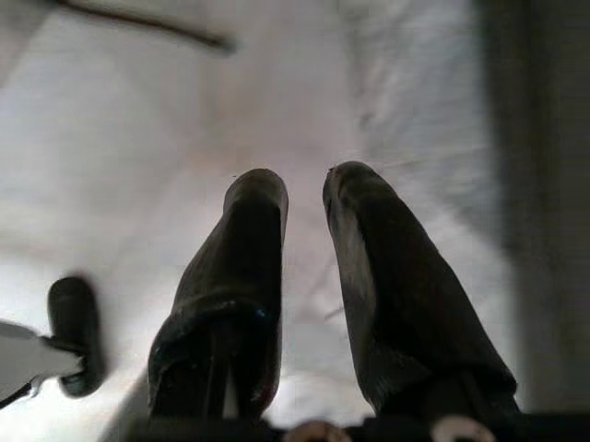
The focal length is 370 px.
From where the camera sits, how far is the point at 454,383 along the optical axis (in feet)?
0.243

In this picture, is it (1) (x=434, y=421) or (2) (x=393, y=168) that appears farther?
(2) (x=393, y=168)

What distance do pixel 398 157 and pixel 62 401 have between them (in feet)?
2.402

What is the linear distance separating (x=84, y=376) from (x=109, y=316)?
9.8cm

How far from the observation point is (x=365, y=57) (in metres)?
0.677

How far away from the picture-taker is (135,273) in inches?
25.15

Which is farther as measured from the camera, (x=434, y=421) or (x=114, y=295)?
(x=114, y=295)

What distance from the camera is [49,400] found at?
2.100 ft

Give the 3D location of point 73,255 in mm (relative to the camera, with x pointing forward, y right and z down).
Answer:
(634, -381, 64)

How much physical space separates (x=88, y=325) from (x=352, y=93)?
1.972ft

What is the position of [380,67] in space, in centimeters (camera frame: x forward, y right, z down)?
(68.3, 15.8, -27.8)

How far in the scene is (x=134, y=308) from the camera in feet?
2.095

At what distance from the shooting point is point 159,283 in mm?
641

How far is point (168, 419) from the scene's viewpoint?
0.206 ft

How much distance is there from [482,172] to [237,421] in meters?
0.786

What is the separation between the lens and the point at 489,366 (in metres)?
0.075

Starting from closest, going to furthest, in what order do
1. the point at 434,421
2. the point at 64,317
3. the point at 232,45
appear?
the point at 434,421 < the point at 64,317 < the point at 232,45

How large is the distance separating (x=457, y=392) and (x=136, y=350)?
26.48 inches

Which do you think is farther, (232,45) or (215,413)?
(232,45)

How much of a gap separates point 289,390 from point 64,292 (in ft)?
1.363

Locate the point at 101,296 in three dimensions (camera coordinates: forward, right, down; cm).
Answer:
(63.6, -33.3, 13.5)

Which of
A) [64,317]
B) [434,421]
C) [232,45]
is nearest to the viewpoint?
[434,421]

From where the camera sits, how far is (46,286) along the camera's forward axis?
2.074 feet
